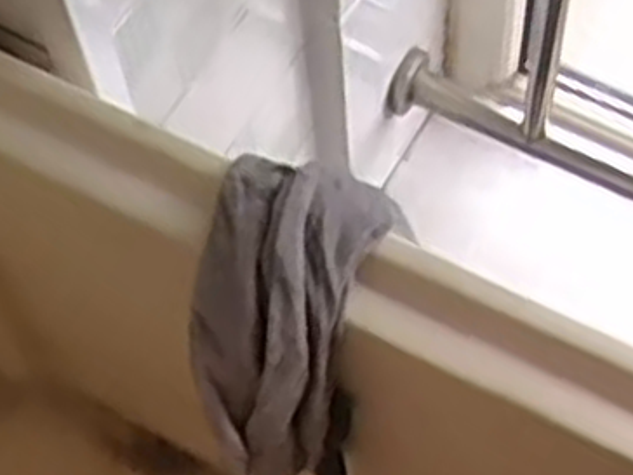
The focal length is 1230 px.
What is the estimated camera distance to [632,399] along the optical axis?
522mm

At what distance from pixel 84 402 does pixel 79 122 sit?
28.9cm

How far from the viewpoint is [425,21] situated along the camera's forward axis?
41.74 inches

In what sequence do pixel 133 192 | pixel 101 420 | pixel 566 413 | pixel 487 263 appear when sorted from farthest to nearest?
pixel 487 263
pixel 101 420
pixel 133 192
pixel 566 413

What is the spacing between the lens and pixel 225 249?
0.555 meters

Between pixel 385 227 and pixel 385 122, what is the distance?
0.553 metres

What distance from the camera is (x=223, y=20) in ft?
3.660

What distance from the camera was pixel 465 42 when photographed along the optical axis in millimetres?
1119

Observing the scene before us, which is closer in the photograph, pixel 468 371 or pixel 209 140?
pixel 468 371

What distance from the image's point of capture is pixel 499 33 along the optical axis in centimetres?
110.1

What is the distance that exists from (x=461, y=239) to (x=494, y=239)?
0.133 ft

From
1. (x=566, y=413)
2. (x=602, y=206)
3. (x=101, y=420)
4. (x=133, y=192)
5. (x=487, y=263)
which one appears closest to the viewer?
(x=566, y=413)

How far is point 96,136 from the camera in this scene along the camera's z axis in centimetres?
59.5

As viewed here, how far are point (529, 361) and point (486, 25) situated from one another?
0.619 meters

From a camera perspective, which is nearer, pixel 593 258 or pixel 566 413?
pixel 566 413

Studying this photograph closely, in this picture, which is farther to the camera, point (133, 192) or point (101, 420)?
point (101, 420)

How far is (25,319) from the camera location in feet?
2.566

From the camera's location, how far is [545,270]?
3.766 ft

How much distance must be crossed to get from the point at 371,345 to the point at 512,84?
25.04 inches

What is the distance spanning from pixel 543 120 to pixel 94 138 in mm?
520

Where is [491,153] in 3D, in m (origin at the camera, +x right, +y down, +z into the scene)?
(0.157, -0.075, 1.097)

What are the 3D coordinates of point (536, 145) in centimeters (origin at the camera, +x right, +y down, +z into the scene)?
(18.6, -7.8, 103.2)

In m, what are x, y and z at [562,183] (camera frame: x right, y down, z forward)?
(0.213, -0.047, 1.056)
